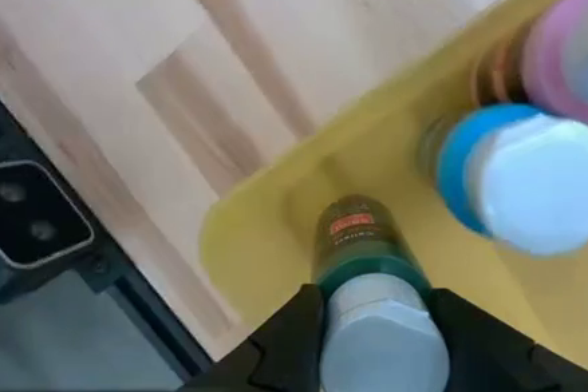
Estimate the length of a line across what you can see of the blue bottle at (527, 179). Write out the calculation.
Actual size: about 2.6 cm
Endpoints: (506, 243), (549, 115)
Size in pixels = sqrt((549 - 506)^2 + (243 - 115)^2) = 135 px
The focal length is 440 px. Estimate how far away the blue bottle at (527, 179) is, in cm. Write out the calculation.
Distance from the camera = focal length * actual size / size in pixels = 440 * 2.6 / 135 = 8.5 cm
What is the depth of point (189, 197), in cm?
19.5
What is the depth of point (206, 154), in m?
0.189
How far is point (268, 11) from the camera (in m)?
0.172
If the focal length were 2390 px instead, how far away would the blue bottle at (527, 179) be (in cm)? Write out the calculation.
Distance from the camera = focal length * actual size / size in pixels = 2390 * 2.6 / 135 = 46.0 cm
